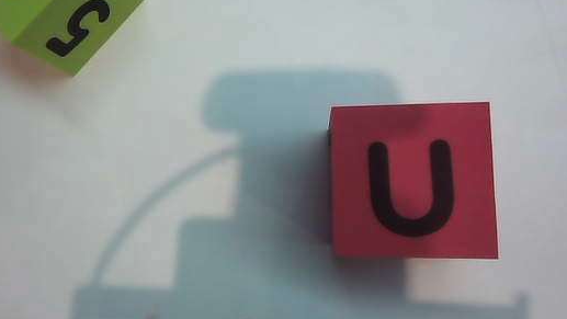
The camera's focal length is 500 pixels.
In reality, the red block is 5.1 cm wide.
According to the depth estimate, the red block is 16.3 cm from the camera.
